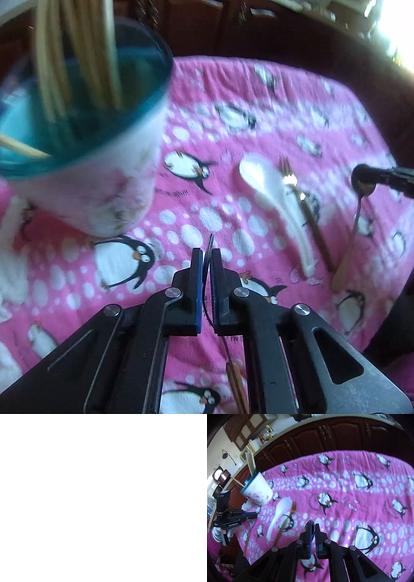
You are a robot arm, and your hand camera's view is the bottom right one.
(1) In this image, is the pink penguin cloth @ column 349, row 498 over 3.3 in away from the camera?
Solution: yep
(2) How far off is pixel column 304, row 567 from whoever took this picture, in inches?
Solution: 4.7 in
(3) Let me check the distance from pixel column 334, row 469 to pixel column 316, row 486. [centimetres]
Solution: 7.7 cm
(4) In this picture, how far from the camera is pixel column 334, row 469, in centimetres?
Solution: 21.2 cm
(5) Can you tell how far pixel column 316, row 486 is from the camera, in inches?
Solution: 8.9 in
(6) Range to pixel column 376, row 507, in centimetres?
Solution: 12.8 cm
